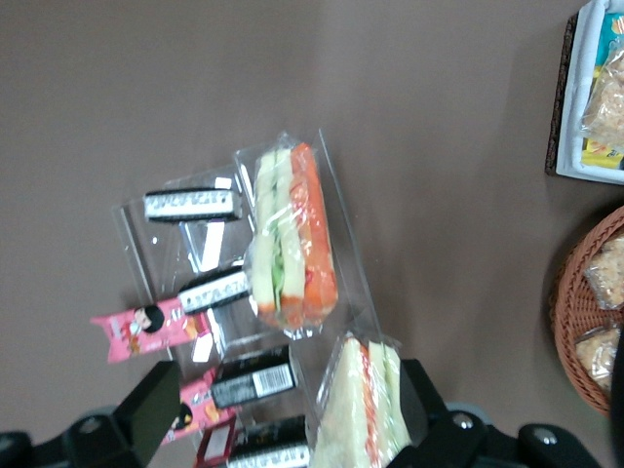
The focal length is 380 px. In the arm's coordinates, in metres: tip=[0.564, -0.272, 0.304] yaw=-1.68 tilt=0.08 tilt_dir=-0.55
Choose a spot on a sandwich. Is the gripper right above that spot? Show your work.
Sandwich: at (293, 277)
Going straight down, the gripper lands at: (296, 316)
Offset right in the picture ≈ -0.002 m
Offset up in the picture ≈ 0.025 m
Picture right, in the arm's axes = (cos(yaw), sin(yaw)) = (cos(-1.68), sin(-1.68)) = (-0.109, -0.994)
Picture up, in the arm's axes = (-sin(yaw), cos(yaw)) = (0.994, -0.109)
Move = offset right · picture right + offset up · picture up = -0.002 · (-0.109, -0.994) + 0.025 · (0.994, -0.109) = (0.025, -0.001) m
Goal = tip + move = (0.564, -0.272) + (0.025, -0.001) = (0.589, -0.273) m
Distance to move = √(0.025² + (-0.001)²) = 0.025 m
Lined up (within 0.02 m)? 0.025 ≥ 0.02, so no
